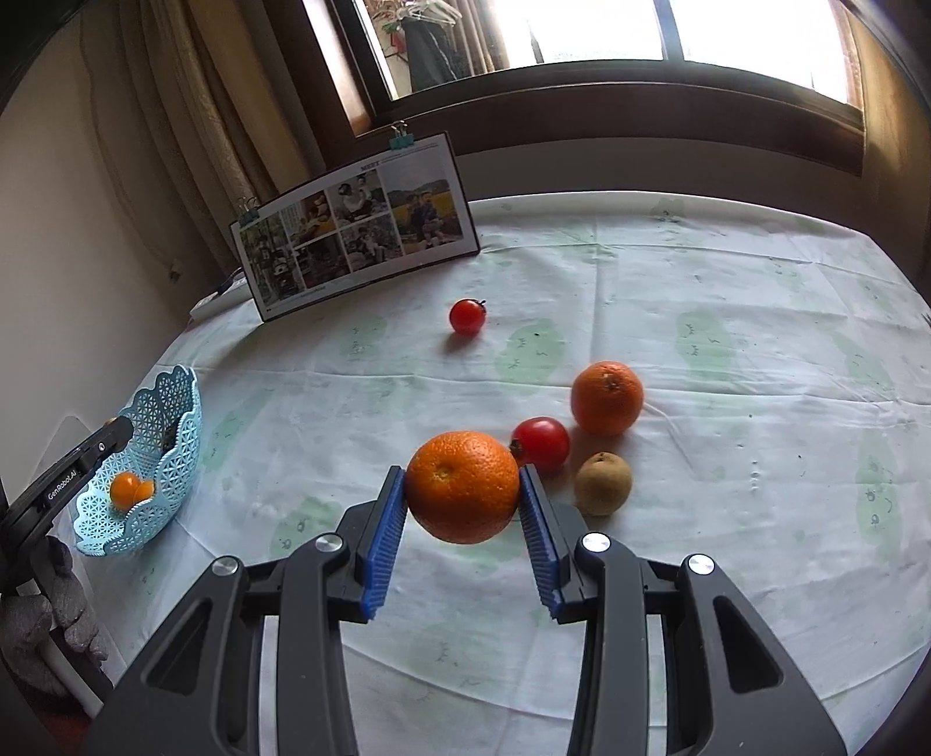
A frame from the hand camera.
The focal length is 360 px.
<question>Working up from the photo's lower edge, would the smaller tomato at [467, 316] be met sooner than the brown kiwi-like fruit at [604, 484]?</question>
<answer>No</answer>
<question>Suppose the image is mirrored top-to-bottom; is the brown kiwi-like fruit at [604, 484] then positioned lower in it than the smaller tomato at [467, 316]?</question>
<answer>No</answer>
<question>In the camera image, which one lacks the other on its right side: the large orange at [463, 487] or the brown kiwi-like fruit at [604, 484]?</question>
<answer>The brown kiwi-like fruit</answer>
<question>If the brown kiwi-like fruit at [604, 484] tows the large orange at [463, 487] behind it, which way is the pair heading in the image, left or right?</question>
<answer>Right</answer>
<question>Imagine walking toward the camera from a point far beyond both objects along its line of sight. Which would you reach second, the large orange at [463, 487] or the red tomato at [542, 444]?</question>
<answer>The large orange</answer>
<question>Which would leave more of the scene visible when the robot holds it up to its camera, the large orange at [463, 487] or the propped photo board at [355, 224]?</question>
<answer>The large orange</answer>
